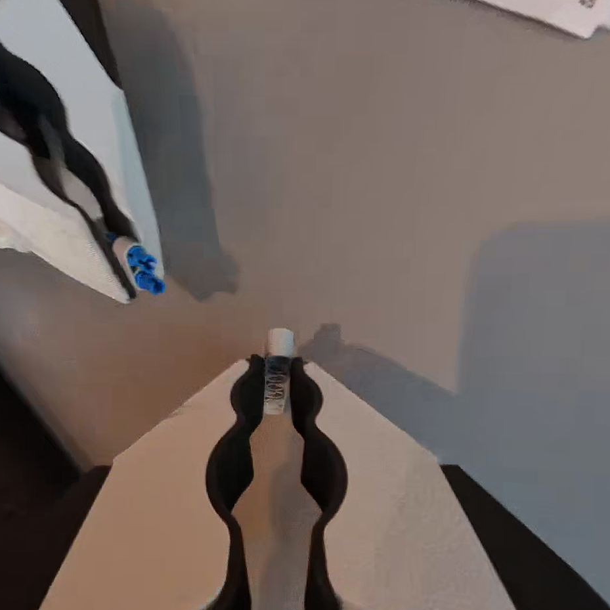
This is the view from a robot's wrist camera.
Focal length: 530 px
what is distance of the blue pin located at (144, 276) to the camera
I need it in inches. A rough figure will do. Somewhere near 6 inches.
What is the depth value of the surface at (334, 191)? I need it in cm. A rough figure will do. 20 centimeters or so.
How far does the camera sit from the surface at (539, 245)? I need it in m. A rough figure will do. Roughly 0.16 meters from the viewpoint.
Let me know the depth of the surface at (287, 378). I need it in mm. It's roughly 148 millimeters from the lens.
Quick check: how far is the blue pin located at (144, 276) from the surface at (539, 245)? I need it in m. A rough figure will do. 0.12 meters
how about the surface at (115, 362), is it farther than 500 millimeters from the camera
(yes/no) no
